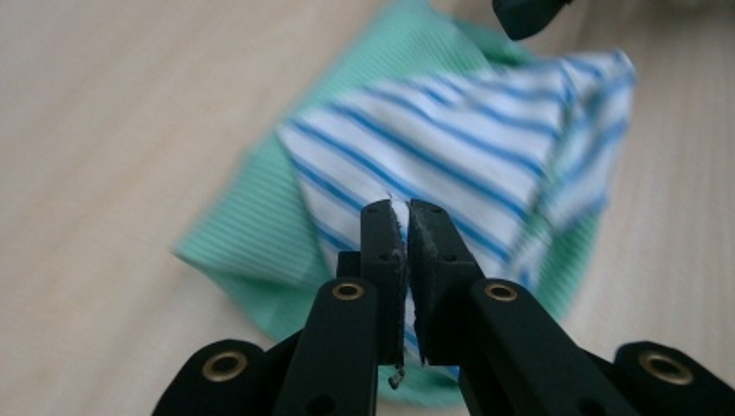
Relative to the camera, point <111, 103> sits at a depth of 18.3 centimetres.
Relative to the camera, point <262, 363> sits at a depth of 5.8 centimetres.
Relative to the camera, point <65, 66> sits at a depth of 19.3 centimetres.
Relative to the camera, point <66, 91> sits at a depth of 18.6 centimetres.
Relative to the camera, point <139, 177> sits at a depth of 16.6 centimetres.
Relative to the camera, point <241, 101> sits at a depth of 18.5 centimetres.
